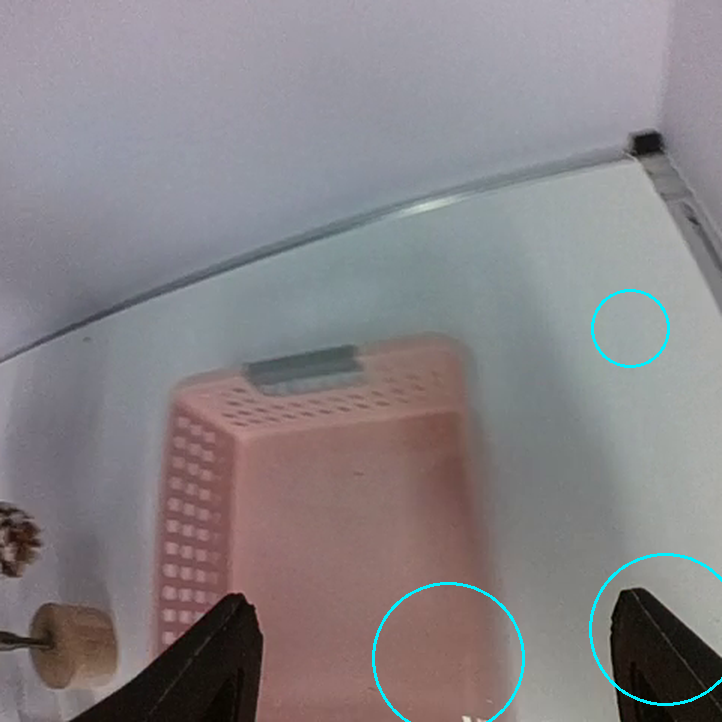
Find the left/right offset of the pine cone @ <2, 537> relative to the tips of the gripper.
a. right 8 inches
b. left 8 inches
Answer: b. left 8 inches
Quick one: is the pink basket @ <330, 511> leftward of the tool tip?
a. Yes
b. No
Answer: a. Yes
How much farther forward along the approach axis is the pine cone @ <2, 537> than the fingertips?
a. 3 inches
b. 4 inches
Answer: a. 3 inches
